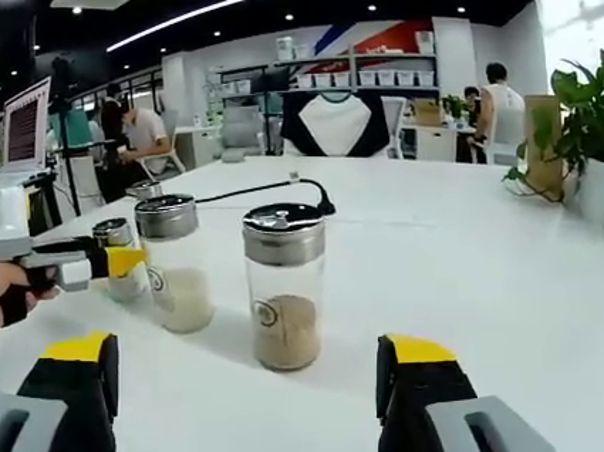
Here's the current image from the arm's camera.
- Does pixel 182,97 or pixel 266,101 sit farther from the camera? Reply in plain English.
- Given pixel 182,97 and pixel 266,101, the farther one from the lens is pixel 182,97.
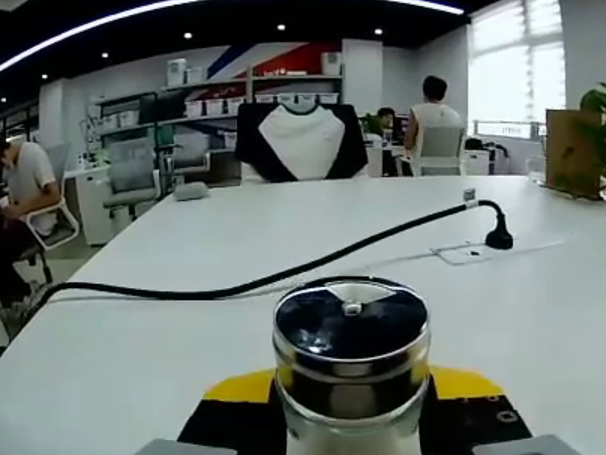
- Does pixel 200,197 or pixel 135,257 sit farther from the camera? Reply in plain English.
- Given pixel 200,197 and pixel 135,257, the farther one from the lens is pixel 200,197.
